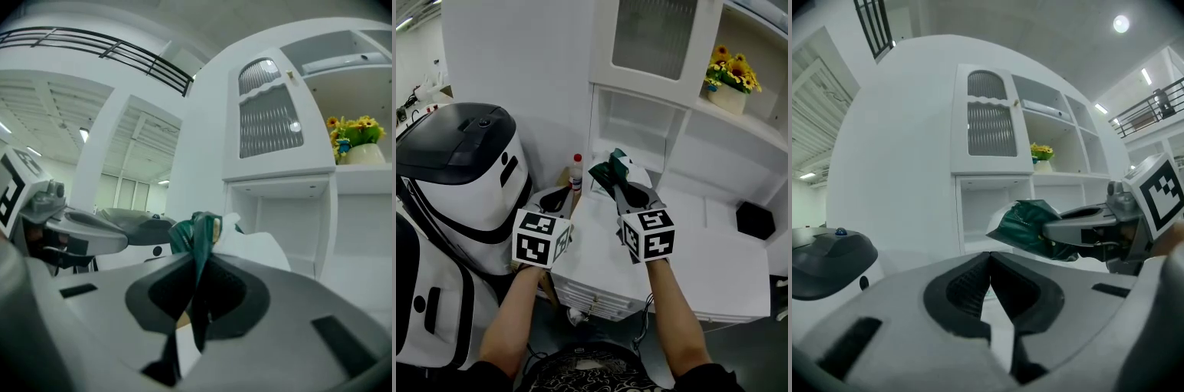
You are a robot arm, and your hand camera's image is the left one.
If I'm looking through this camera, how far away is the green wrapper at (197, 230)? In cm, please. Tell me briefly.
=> Seen from the camera, the green wrapper at (197, 230) lies at a depth of 10.7cm.
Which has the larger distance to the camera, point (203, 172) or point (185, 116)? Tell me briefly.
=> From the camera's viewpoint, the farther of point (203, 172) and point (185, 116) is point (185, 116).
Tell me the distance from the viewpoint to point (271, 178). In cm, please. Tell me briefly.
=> Point (271, 178) sits 25.6cm from the camera.
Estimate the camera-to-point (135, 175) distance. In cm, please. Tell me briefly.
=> From where the picture was taken, point (135, 175) is about 491.9cm away.
